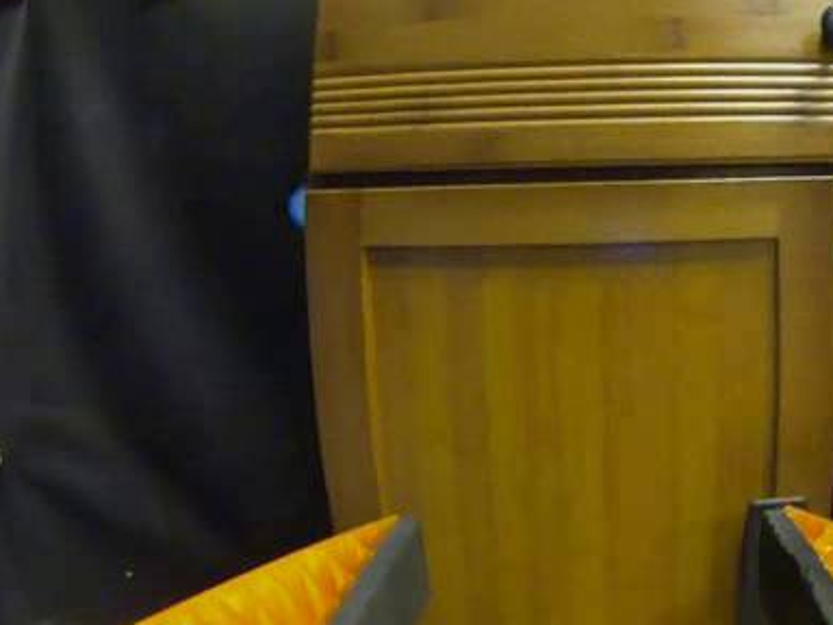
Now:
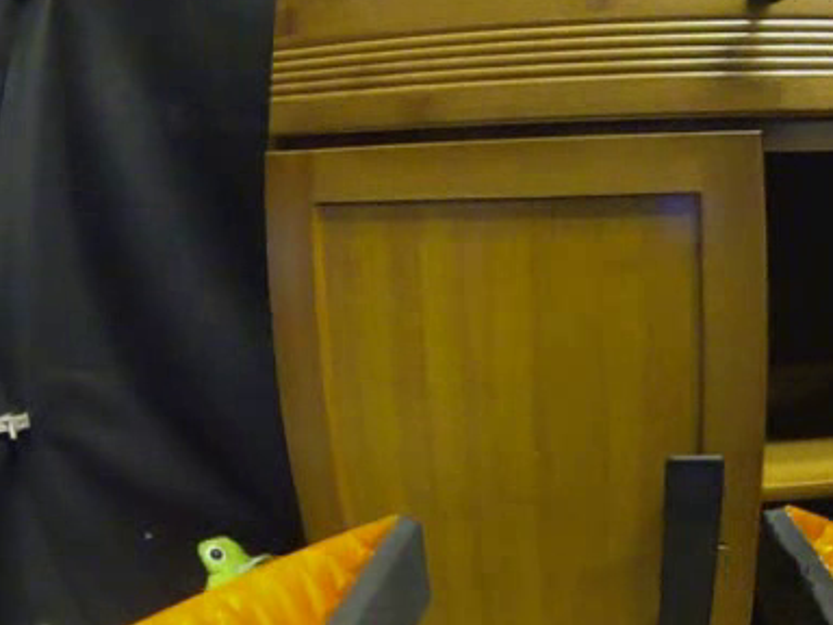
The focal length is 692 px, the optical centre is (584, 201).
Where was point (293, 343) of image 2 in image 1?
[339, 398]
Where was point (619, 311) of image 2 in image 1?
[692, 358]
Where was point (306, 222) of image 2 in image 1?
[354, 266]
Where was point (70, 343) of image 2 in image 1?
[45, 377]
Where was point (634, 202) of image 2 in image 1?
[710, 248]
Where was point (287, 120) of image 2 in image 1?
[331, 155]
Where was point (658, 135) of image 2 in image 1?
[735, 179]
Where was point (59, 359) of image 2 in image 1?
[33, 393]
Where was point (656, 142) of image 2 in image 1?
[733, 186]
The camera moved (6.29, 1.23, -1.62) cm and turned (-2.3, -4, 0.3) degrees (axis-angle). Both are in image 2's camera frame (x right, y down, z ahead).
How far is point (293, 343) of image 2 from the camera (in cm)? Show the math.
Match in image 1: (339, 398)
Lens distortion: too large to triangulate
Estimated depth ~ 37.1 cm
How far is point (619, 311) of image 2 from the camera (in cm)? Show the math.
Match in image 1: (692, 358)
Lens distortion: too large to triangulate
Estimated depth ~ 36.5 cm
